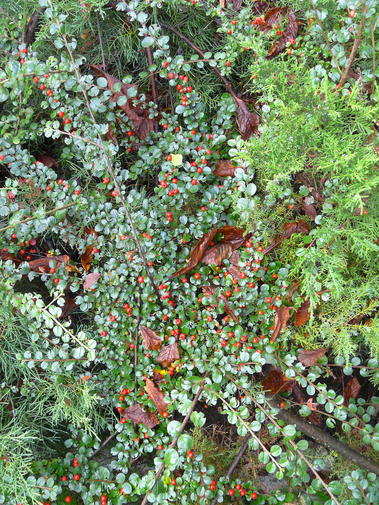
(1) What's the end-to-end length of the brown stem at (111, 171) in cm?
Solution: 47.5 cm
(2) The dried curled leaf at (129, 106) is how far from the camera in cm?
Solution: 73.5 cm
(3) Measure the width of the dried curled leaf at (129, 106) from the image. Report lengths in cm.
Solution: 4.6 cm
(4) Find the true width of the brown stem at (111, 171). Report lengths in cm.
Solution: 0.4 cm
